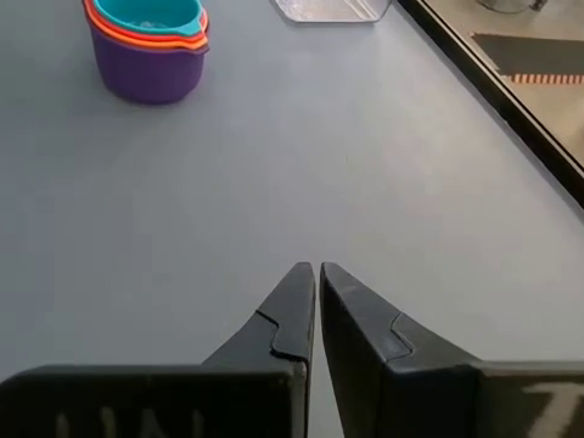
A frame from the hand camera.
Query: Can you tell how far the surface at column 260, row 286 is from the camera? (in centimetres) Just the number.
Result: 24.9
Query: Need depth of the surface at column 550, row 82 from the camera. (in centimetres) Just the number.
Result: 272.2
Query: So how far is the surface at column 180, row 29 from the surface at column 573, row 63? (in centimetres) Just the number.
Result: 366.4
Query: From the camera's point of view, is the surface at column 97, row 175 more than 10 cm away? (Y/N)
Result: Y
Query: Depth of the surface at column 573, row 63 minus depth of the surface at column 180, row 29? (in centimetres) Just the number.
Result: 273.3
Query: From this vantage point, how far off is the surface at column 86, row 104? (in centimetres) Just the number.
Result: 29.4
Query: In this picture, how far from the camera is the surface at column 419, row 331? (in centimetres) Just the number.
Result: 6.9
